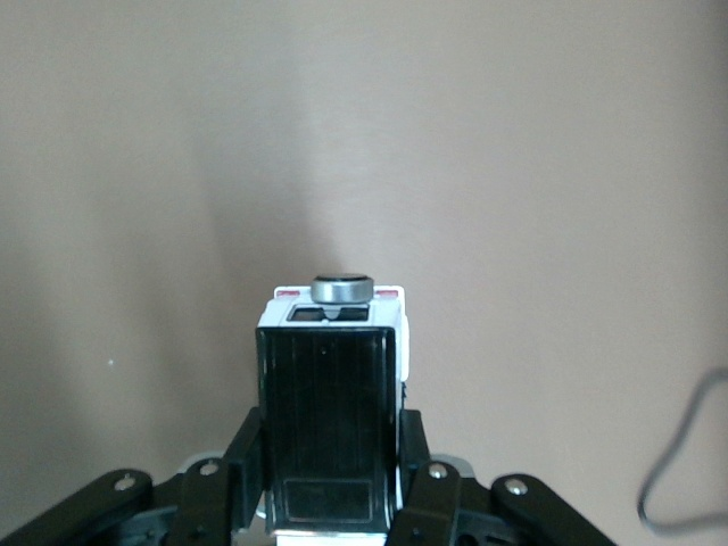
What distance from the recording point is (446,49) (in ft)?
0.909

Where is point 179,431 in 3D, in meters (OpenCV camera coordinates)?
(-0.120, 0.101, 0.280)

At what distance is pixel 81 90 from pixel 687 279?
0.419m

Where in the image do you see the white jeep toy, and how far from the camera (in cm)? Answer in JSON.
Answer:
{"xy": [331, 398], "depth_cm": 13.8}

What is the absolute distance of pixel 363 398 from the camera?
137 millimetres

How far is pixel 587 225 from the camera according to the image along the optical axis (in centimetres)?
30.3

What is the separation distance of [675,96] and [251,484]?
1.160 feet

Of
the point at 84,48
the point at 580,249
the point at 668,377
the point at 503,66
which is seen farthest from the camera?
the point at 668,377

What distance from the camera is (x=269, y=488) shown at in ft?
0.465

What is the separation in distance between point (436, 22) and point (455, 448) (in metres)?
0.283

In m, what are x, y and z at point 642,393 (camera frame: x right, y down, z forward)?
(0.204, 0.088, 0.324)

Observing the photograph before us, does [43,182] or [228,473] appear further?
[43,182]

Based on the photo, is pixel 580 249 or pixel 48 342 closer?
pixel 48 342

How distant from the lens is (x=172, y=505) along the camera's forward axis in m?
0.109

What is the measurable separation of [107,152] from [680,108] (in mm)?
376

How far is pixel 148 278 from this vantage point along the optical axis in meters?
0.268

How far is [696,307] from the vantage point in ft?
1.056

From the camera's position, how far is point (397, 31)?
0.272 metres
